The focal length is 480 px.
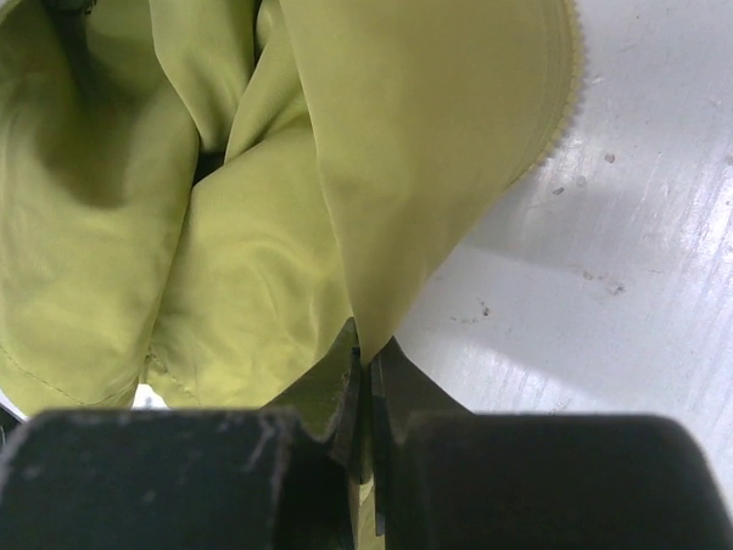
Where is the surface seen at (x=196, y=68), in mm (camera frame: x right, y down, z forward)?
(-57, -70, 160)

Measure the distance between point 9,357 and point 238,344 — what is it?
0.10 m

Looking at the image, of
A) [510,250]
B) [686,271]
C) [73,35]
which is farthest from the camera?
[73,35]

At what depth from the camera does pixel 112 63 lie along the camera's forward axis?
0.18 m

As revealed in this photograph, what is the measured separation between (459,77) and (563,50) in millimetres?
38

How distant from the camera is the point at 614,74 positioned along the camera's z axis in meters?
0.13

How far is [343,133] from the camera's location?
0.380 feet

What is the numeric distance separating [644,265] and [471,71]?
0.08m

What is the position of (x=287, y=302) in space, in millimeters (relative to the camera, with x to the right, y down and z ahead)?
(-29, 10, 176)

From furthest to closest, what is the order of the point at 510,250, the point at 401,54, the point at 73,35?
1. the point at 73,35
2. the point at 510,250
3. the point at 401,54

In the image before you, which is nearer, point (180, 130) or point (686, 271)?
point (686, 271)

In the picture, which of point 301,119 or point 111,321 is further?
point 111,321

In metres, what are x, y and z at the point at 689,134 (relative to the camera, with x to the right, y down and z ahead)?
(0.088, -0.038, 0.126)

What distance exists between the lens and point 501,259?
6.23 inches

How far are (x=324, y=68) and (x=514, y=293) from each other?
0.09m

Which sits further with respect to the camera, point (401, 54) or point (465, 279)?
point (465, 279)

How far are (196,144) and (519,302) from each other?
12.9 cm

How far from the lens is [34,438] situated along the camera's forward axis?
1.33 inches

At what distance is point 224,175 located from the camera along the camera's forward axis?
0.556 feet

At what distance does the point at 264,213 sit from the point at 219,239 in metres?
0.03

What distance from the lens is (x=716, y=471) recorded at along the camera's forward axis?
0.14 m

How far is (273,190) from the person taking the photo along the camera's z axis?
0.537ft

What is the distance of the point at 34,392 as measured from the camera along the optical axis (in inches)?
8.04
